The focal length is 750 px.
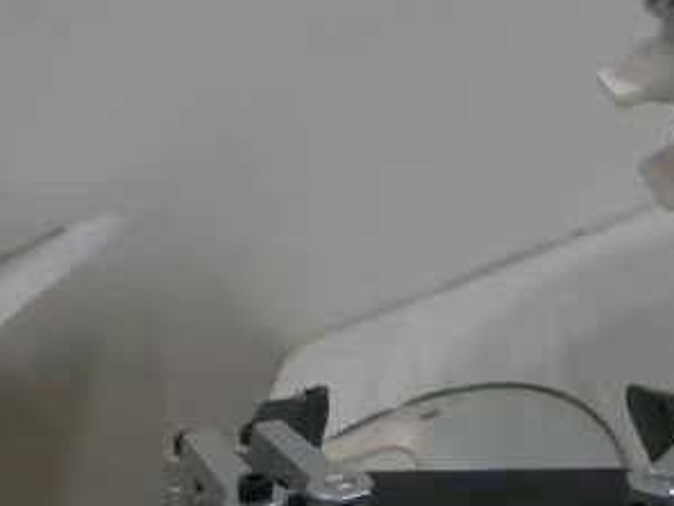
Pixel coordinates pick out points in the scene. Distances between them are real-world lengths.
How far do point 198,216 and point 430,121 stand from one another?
249 millimetres

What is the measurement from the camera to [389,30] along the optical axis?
678mm

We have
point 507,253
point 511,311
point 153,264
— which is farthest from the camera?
point 153,264

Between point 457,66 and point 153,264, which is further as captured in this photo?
point 153,264

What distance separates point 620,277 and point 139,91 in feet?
1.558

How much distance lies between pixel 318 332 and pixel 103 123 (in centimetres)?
29.4

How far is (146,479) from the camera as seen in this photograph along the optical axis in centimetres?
87.7

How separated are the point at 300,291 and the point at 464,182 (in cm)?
20.2

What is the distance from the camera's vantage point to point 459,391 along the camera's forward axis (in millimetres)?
547

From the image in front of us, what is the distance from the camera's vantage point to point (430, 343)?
65.1cm

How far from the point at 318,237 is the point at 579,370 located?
1.080 feet

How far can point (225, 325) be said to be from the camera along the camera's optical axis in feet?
2.632

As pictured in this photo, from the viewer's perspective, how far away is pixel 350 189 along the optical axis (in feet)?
2.407

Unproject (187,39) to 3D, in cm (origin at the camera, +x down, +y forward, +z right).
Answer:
(-19.8, 71.0, -13.7)

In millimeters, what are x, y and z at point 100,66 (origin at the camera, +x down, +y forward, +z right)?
(-176, 731, -219)

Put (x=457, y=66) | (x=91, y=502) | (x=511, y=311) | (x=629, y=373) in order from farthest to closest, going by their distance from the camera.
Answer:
1. (x=91, y=502)
2. (x=457, y=66)
3. (x=511, y=311)
4. (x=629, y=373)

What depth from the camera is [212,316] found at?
0.800m

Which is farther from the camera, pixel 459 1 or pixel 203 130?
pixel 203 130

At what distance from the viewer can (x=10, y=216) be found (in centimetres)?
79.6

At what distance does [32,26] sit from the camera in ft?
2.392

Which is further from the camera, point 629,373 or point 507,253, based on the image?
point 507,253

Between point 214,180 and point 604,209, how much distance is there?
384 mm

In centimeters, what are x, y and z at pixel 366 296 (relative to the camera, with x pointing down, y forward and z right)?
(4.4, 76.8, 3.2)
